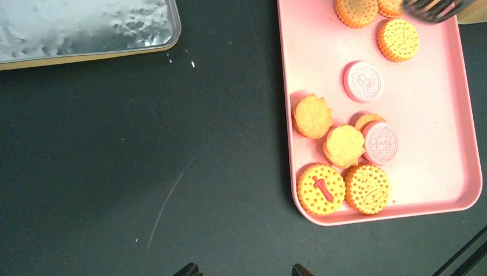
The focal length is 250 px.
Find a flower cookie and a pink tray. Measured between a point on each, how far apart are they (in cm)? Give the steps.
Flower cookie: pixel (320, 182), depth ≈ 23.4 cm
Pink tray: pixel (433, 172), depth ≈ 27.0 cm
Offset in the image plane ≈ 13.6 cm
Depth offset = 27.0 − 23.4 = 3.6 cm
Total distance = √(offset in the image plane² + depth offset²) = √(13.6² + 3.6²) = 14.1 cm
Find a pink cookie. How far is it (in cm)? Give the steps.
Pixel: (362, 81)
Edge pixels: (353, 64), (371, 100)
Apparent span = √((371 − 353)² + (100 − 64)²) = 40 px
True span ≈ 4.1 cm
Depth = focal length × true span ÷ apparent span = 250 × 4.1 ÷ 40 = 25.6 cm
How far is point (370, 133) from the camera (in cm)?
24.5
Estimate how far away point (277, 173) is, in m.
0.238
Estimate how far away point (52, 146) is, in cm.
20.4
